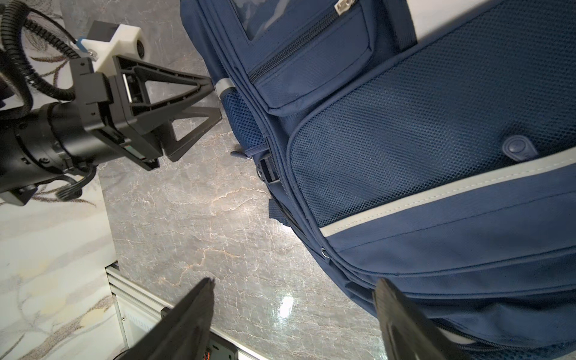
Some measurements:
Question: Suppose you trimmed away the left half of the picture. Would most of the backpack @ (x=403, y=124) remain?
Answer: yes

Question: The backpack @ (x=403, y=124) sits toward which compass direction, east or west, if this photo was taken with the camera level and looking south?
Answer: west

